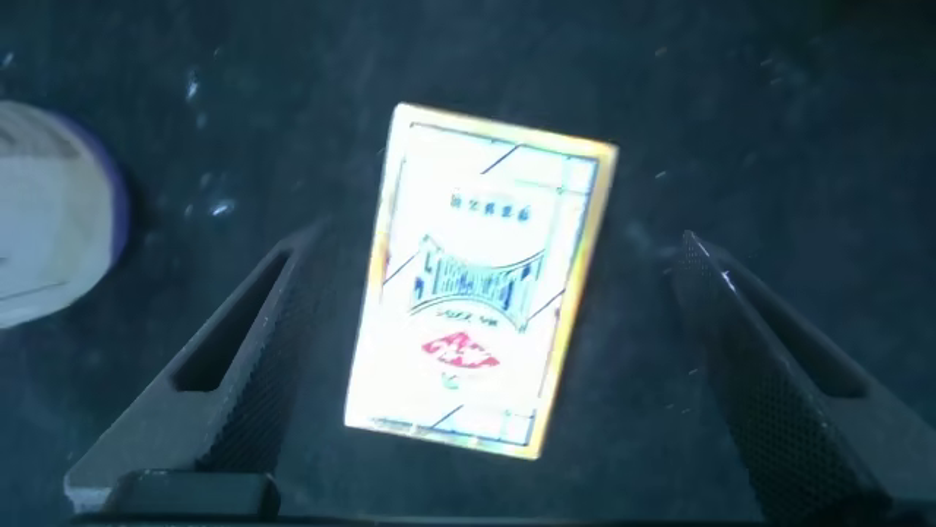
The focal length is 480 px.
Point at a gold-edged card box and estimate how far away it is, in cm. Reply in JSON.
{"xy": [483, 315], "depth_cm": 13.3}
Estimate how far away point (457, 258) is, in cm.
13.0
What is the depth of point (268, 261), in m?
0.10
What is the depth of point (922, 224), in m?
0.14
